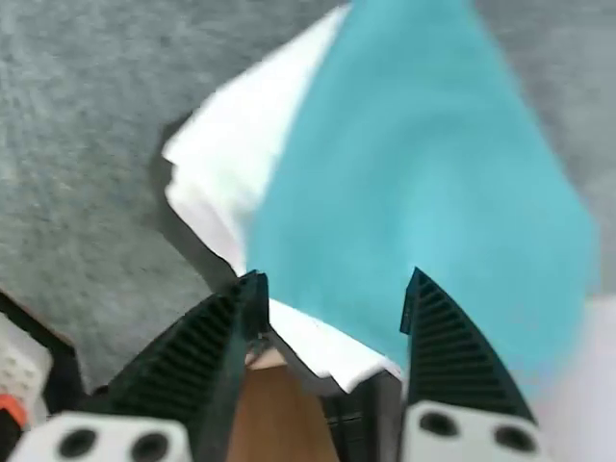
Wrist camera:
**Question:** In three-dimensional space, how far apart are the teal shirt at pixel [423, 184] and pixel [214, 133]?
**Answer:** The estimated distance from pixel [214, 133] to the teal shirt at pixel [423, 184] is 111 mm.

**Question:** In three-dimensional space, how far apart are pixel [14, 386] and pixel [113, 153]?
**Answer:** The estimated distance from pixel [113, 153] to pixel [14, 386] is 143 mm.

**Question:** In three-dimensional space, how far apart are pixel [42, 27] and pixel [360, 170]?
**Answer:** The estimated distance from pixel [360, 170] to pixel [42, 27] is 160 mm.

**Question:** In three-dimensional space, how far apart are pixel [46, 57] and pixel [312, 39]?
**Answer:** The estimated distance from pixel [312, 39] to pixel [46, 57] is 122 mm.

